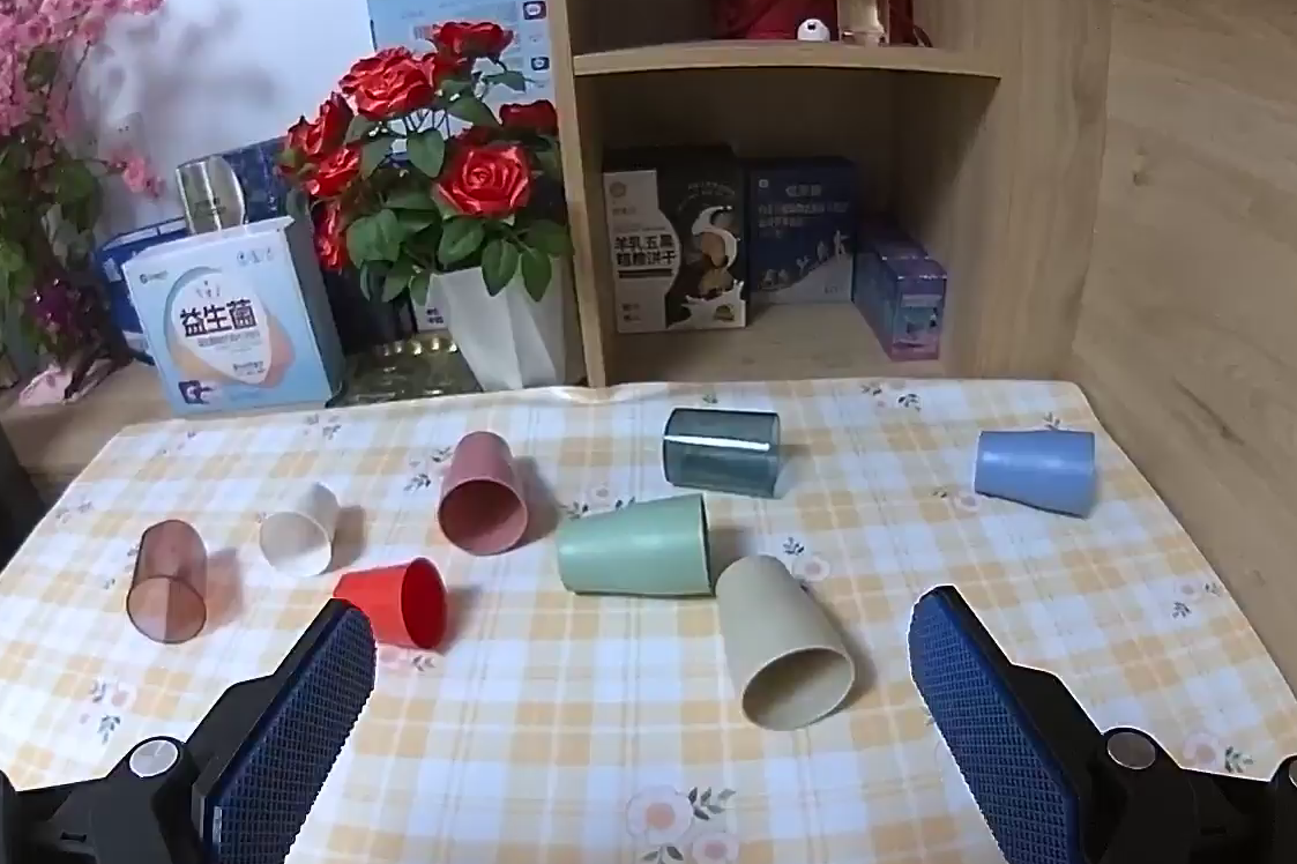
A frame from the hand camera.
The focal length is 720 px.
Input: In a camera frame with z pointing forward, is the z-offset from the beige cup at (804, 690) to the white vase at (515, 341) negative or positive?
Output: positive
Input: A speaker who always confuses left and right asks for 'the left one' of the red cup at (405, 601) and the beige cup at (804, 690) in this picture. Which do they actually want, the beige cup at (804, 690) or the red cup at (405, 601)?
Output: the beige cup
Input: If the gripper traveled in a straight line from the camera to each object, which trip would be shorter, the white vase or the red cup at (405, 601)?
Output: the red cup
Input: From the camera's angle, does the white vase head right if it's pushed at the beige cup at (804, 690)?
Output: yes
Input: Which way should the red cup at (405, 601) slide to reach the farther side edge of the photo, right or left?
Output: right
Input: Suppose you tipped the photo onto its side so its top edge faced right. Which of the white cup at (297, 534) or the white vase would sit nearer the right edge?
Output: the white vase
